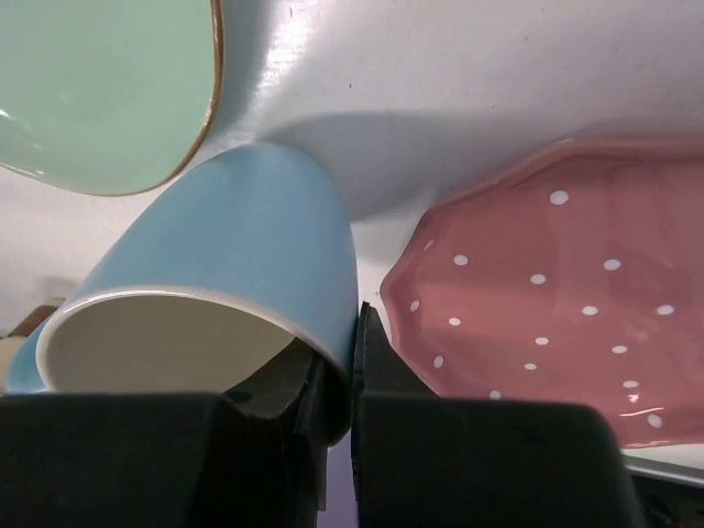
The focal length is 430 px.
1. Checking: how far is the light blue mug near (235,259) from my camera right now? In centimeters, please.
10.5 centimetres.
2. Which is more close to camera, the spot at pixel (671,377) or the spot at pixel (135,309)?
The spot at pixel (135,309).
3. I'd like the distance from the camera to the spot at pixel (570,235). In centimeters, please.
17.2 centimetres.
